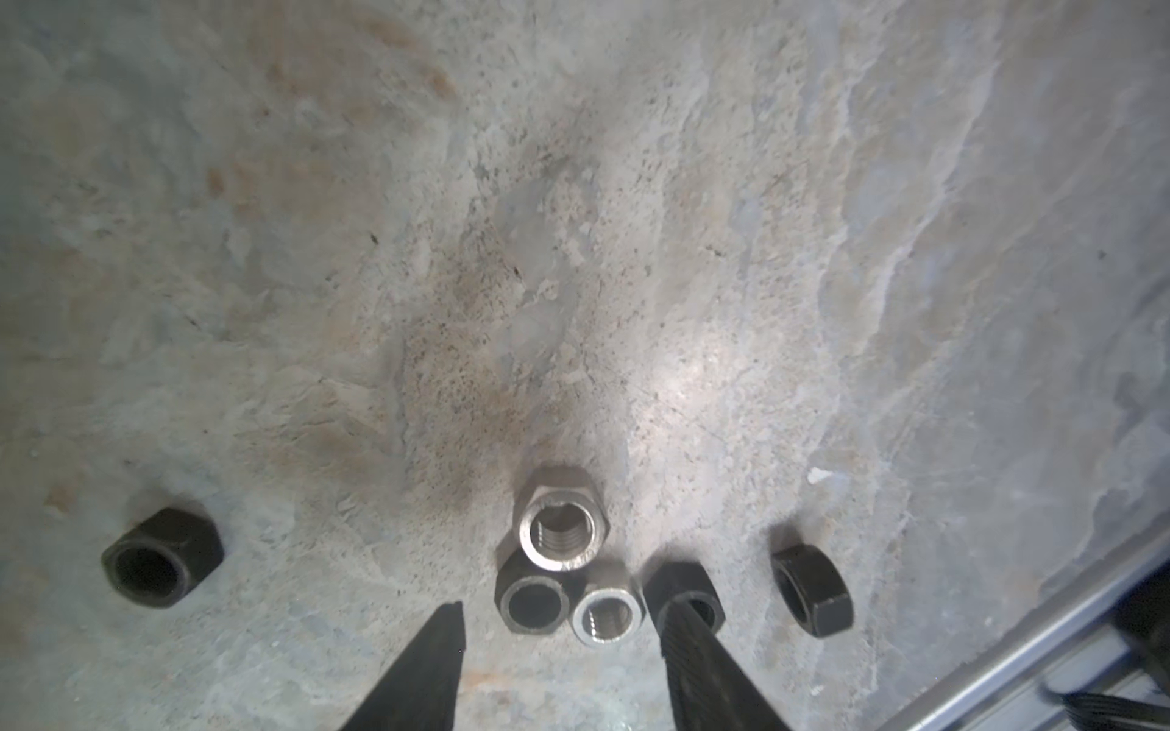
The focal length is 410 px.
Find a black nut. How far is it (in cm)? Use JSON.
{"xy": [164, 557], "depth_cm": 10.2}
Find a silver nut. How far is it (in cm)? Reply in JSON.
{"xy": [562, 529], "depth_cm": 11.9}
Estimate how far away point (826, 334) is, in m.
0.112
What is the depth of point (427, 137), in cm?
9.1
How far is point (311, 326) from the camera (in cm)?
10.0
